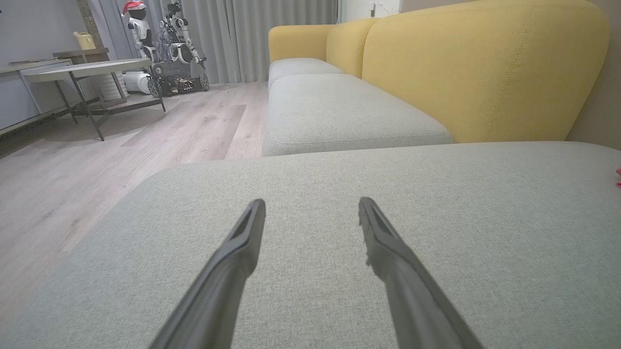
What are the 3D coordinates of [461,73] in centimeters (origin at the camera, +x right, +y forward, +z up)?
(44.9, 69.1, 33.1)

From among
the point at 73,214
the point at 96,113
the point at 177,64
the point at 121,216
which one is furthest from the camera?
the point at 177,64

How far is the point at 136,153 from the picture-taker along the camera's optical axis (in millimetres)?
1408

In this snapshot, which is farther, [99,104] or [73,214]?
[99,104]

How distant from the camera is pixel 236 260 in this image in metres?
0.075

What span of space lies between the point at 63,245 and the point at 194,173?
0.779 metres

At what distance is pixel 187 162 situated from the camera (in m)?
1.294

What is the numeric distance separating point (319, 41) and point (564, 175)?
2.683 meters

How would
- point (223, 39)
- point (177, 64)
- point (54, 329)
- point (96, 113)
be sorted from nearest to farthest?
point (54, 329) → point (96, 113) → point (177, 64) → point (223, 39)

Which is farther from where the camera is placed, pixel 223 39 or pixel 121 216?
pixel 223 39

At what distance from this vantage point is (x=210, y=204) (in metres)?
0.341

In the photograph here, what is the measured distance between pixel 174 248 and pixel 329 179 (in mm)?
232

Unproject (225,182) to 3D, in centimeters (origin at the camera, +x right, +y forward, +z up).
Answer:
(-14.1, 39.4, 0.5)

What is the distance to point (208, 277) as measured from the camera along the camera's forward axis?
0.217 ft

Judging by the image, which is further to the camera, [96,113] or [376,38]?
[96,113]

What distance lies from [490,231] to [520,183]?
0.477 feet

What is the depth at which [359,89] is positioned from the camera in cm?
105.4

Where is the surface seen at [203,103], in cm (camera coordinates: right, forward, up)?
(-110.7, 243.1, 84.2)

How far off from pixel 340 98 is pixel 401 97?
32.6cm

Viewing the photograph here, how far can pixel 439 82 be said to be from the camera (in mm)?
789

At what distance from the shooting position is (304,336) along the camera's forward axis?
19.1 centimetres

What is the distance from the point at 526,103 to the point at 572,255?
1.721 feet

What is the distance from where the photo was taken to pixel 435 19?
824 mm
